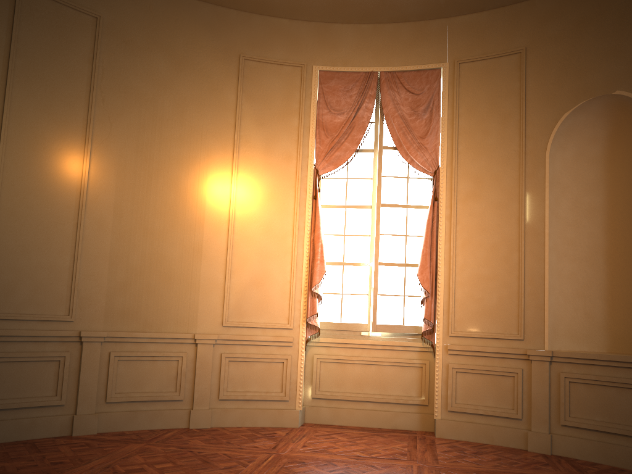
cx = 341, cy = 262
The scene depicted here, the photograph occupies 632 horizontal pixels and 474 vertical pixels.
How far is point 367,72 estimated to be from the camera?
19.2 feet

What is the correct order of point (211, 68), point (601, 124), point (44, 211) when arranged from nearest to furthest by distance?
1. point (44, 211)
2. point (601, 124)
3. point (211, 68)

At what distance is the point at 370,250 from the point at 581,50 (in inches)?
107

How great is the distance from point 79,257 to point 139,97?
64.4 inches

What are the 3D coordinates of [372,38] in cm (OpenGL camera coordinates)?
(33, 240, -587)

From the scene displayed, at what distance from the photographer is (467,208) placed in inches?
213

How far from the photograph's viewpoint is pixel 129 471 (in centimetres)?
369

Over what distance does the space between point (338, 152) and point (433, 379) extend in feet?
8.32

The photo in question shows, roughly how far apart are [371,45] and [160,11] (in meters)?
2.17

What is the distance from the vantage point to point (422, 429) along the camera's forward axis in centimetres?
552

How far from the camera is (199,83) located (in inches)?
218

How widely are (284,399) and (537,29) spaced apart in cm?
436

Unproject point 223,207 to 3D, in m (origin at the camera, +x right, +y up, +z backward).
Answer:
(-1.19, 0.55, -5.51)

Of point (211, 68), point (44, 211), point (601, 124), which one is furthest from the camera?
point (211, 68)

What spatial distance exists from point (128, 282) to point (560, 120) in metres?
4.25

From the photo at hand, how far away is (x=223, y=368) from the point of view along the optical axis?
535 centimetres

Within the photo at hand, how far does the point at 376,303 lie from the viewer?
18.5 feet

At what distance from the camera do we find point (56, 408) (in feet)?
15.2

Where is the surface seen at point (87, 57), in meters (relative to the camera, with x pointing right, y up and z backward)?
(-2.30, 1.86, -4.96)

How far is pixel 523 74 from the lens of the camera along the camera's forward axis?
527 cm

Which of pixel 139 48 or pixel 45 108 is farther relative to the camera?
pixel 139 48

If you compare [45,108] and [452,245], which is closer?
[45,108]

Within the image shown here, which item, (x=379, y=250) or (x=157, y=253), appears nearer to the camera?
(x=157, y=253)
